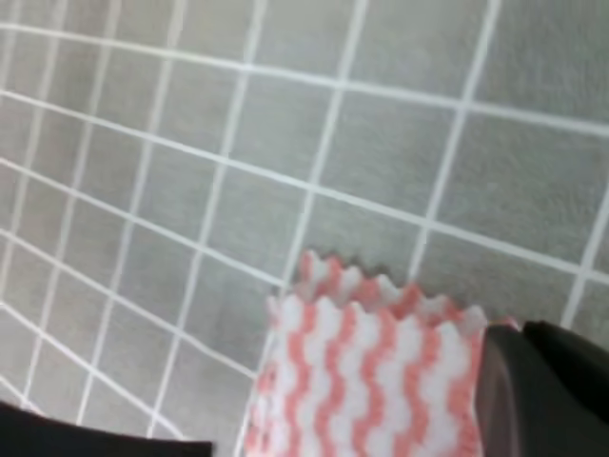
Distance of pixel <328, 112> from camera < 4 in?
No.
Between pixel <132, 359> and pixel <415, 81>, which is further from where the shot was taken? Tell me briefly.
Of pixel <415, 81> and pixel <132, 359>, the more distant from the viewpoint is pixel <132, 359>.
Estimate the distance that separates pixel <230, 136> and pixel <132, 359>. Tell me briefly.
The distance of pixel <230, 136> from pixel <132, 359> is about 4.5 in.
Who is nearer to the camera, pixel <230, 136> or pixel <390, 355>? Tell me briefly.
Between pixel <230, 136> and pixel <390, 355>, the one that comes first in depth is pixel <390, 355>.
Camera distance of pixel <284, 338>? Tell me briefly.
The range from the camera to pixel <284, 338> is 8.5 in.
